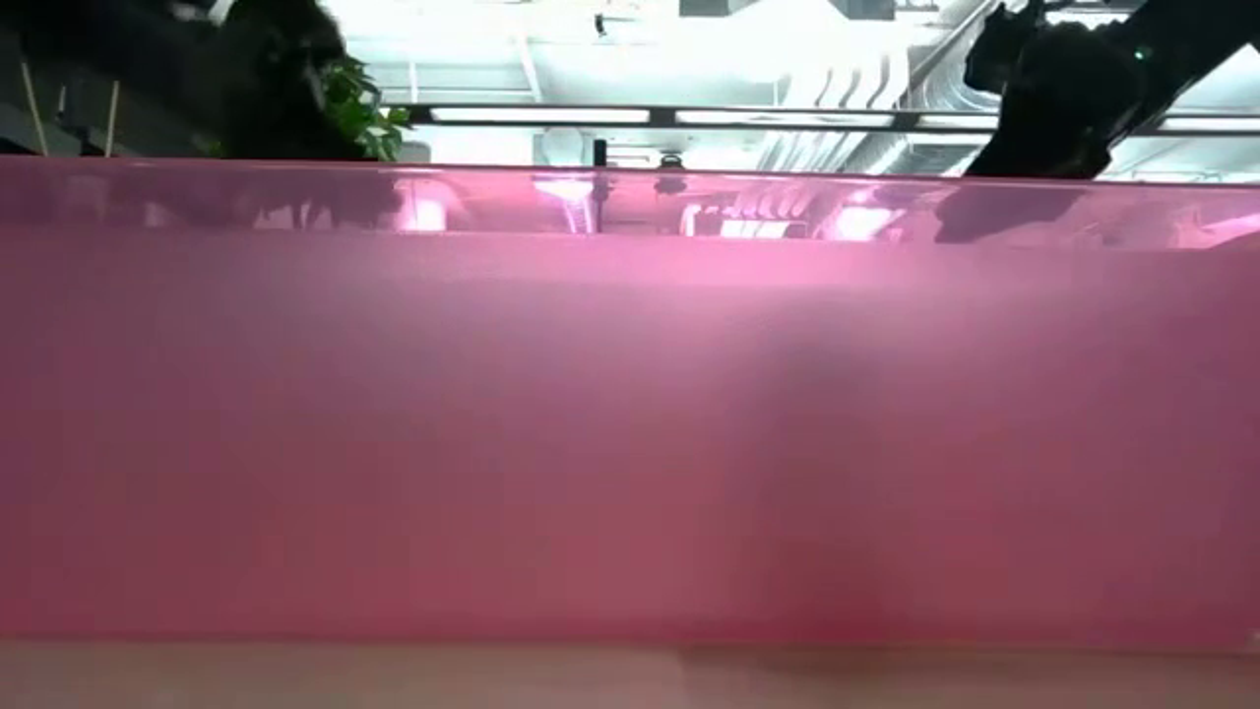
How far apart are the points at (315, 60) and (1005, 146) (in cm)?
44.6
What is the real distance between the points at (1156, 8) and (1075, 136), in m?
0.108
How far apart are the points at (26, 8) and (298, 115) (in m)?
0.177
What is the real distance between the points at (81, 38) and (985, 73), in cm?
55.8
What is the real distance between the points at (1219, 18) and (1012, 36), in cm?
10.2
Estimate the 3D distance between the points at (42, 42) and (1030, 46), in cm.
55.1
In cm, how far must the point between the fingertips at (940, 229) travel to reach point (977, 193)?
4.4
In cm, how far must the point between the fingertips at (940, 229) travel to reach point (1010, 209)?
5.9
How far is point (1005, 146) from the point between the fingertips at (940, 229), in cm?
6.5
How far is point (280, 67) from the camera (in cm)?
36.1
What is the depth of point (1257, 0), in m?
0.355
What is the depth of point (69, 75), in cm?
40.0
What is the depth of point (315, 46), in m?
0.424
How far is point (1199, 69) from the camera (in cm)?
37.1
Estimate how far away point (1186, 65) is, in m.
0.367
